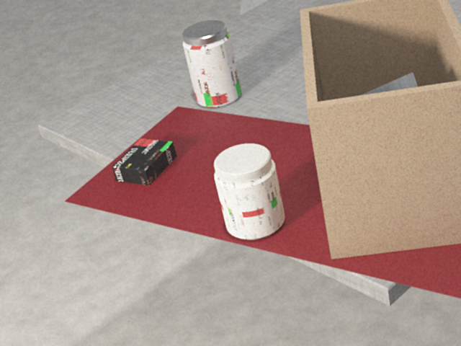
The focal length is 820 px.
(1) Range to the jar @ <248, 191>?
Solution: 1.07 m
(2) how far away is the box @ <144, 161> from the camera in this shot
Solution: 1.29 m
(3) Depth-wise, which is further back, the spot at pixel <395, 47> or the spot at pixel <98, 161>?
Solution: the spot at pixel <98, 161>
